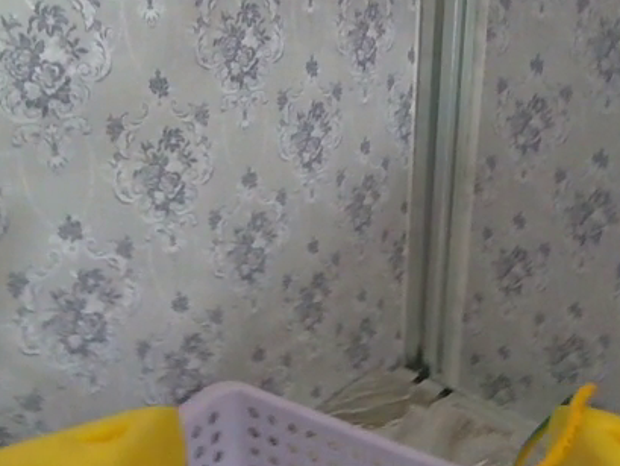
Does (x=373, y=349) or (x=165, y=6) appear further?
(x=373, y=349)

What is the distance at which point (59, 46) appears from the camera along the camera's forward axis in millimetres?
278

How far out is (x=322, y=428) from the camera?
0.36 metres

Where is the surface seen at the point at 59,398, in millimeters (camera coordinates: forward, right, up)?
(324, -131, -87)

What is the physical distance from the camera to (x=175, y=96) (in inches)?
12.89

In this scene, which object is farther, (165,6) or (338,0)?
(338,0)

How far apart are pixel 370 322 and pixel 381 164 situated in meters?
0.14

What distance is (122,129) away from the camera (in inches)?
12.23

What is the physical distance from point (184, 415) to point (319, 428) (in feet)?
0.27

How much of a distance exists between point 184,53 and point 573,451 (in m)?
0.29

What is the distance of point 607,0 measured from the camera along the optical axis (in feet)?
1.29

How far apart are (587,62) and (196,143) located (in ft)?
0.94

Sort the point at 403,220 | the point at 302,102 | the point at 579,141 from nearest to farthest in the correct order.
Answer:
the point at 302,102 < the point at 579,141 < the point at 403,220

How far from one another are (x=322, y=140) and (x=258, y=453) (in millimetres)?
215

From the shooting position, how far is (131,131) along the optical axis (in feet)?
1.03

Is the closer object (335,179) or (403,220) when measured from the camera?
(335,179)

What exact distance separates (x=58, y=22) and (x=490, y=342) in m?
0.44

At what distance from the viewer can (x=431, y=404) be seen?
1.624 feet

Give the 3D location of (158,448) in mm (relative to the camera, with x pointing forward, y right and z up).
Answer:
(87, -21, -30)

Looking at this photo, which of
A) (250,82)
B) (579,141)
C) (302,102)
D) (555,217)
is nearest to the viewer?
(250,82)

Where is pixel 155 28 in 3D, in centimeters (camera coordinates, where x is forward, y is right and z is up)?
(30.8, -7.9, 10.5)

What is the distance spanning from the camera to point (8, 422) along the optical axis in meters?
0.31

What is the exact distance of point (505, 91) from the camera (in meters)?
0.47
